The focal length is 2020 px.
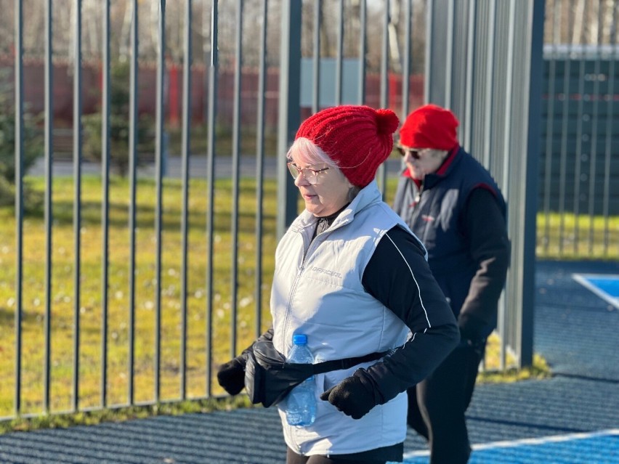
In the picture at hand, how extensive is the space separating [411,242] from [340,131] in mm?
366

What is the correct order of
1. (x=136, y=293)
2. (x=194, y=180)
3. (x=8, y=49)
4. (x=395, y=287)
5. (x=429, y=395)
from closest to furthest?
1. (x=395, y=287)
2. (x=429, y=395)
3. (x=136, y=293)
4. (x=194, y=180)
5. (x=8, y=49)

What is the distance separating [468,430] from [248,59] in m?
68.6

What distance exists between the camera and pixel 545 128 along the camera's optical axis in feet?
95.2

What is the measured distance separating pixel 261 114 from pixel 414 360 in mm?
6189

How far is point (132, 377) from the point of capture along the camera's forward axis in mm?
11039

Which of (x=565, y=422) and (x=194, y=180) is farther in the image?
(x=194, y=180)

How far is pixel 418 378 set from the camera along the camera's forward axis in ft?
17.6

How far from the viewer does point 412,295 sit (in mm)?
5398

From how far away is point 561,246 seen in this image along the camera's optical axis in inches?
947

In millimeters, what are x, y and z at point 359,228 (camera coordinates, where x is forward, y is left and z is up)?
(5613, -138, 10)

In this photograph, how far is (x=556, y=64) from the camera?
28562 millimetres

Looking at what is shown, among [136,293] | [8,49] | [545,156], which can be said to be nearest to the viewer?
[136,293]

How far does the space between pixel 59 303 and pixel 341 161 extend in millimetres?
11721

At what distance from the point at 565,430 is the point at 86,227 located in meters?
15.9

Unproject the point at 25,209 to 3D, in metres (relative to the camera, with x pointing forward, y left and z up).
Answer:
(27.30, 3.83, 0.30)

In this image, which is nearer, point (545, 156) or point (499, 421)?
point (499, 421)

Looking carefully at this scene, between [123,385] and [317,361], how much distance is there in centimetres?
700

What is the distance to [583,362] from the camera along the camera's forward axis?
14.0m

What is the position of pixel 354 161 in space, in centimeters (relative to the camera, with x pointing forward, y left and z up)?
(560, -13, 20)

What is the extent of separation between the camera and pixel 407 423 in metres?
9.10

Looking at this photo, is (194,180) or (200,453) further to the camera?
(194,180)

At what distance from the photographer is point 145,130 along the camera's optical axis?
37.1 metres
